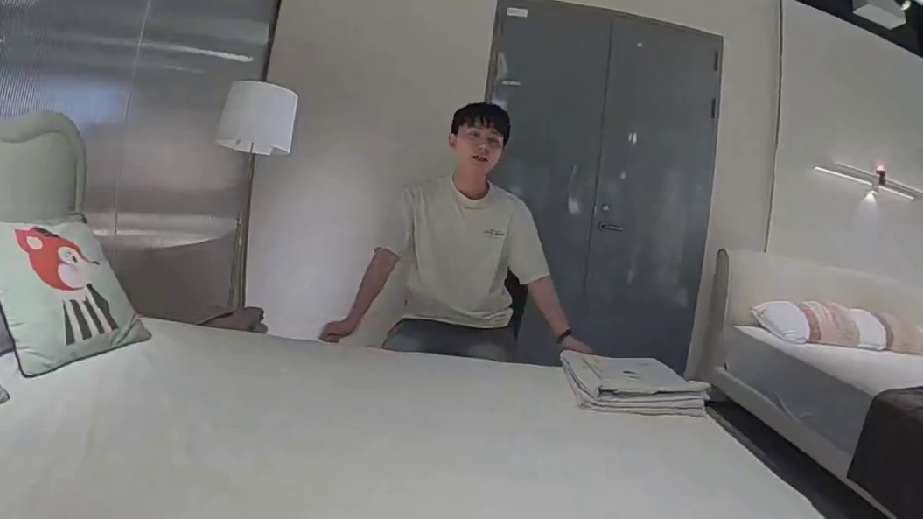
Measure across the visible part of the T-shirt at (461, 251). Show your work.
Physical size ~ 52.0 cm
Edges: (384, 239), (548, 266)
Apparent size = sqrt((548 - 384)**2 + (266 - 239)**2) = 166 px
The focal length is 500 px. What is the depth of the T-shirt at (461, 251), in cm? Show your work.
Distance from the camera = focal length * physical size / apparent size = 500 * 52.0 / 166 = 156.6 cm
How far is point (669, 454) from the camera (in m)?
0.835
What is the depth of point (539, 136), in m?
2.735
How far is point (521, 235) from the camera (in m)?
1.511
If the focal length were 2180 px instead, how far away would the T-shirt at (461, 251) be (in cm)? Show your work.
Distance from the camera = focal length * physical size / apparent size = 2180 * 52.0 / 166 = 682.9 cm
